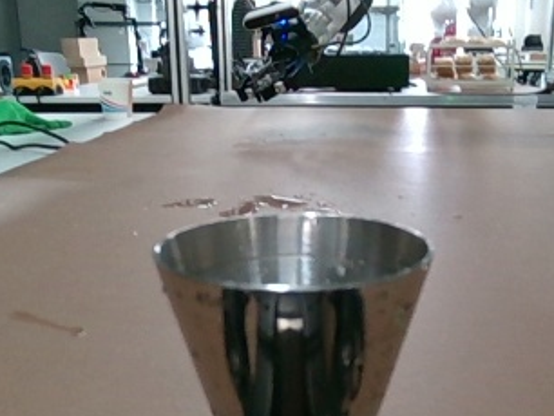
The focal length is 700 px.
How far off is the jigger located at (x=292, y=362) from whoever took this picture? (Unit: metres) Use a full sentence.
The distance between the lens and the jigger located at (x=292, y=362) is 0.102 metres.
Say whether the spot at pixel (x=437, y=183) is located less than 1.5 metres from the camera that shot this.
yes
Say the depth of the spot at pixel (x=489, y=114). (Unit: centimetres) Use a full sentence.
From the viewpoint of this photo, the spot at pixel (x=489, y=114) is 159.0 centimetres away.
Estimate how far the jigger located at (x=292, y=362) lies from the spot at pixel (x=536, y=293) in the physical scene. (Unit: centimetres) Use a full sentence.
The actual distance between the spot at pixel (x=536, y=293) and the jigger located at (x=292, y=362) is close to 36.8 centimetres.
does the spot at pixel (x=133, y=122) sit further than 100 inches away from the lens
no
